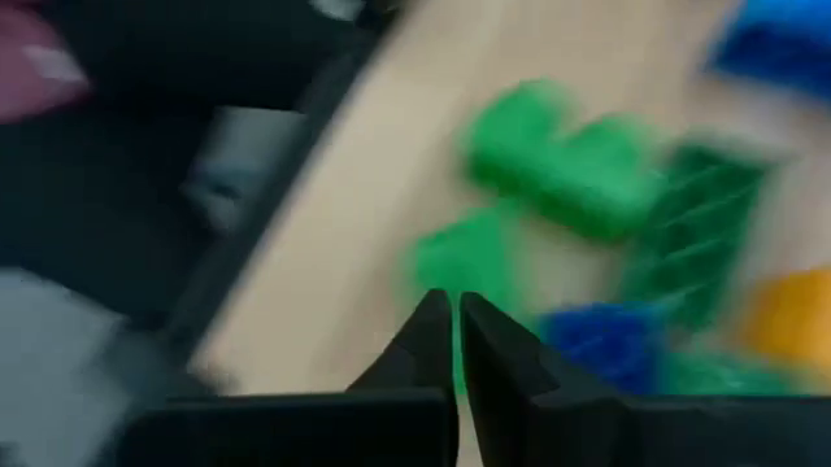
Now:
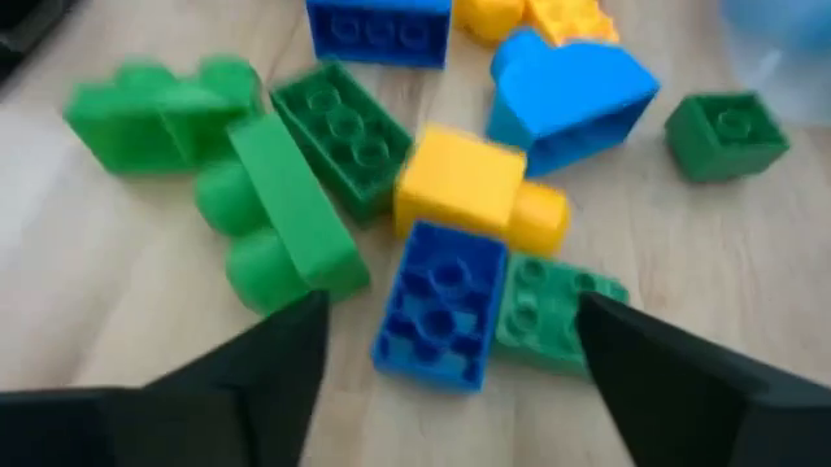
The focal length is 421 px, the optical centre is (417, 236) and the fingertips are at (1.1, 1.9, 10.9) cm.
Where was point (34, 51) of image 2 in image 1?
[401, 9]
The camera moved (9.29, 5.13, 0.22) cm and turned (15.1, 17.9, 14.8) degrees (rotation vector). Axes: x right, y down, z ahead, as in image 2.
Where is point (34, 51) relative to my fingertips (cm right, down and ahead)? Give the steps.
Same point in image 1: (401, 9)
Lens distortion: small
Corrected for the turn = (401, 9) rotated by (-15.1, -17.9, -14.8) degrees = (228, 153)
Disparity in x = 228 - 34 = 194 px
Pixels from centre = 228 - 417 = -189 px
Depth = (focal length · move right - pixels from centre · move ahead) / disparity = (421 · 9.29 - (-189) · 0.22) / 194 = (3911.09 - (-41.58)) / 194 = 3952.67 / 194 = 20.4 cm
Right of the camera ≈ -18.8 cm
Down from the camera ≈ -9.1 cm
Offset = (right, down, depth) - fingertips = (-18.8, -9.1, 20.4) - (1.1, 1.9, 10.9) = (-19.9, -11.0, 9.5) cm
Between the fingers? no
